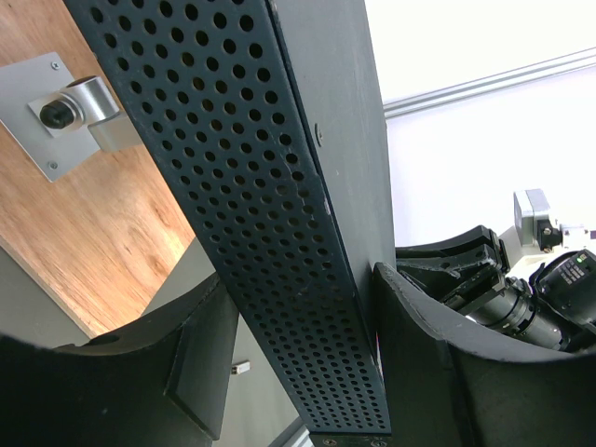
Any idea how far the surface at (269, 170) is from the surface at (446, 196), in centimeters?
About 87.4 cm, straight-line.

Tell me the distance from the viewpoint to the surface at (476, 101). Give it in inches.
Approximately 34.6 in.

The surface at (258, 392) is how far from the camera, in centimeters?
It's roughly 64.3 cm from the lens.

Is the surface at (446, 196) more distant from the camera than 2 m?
no

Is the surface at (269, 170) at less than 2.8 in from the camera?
no

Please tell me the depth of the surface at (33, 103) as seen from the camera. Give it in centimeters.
The surface at (33, 103) sits about 33.1 cm away.

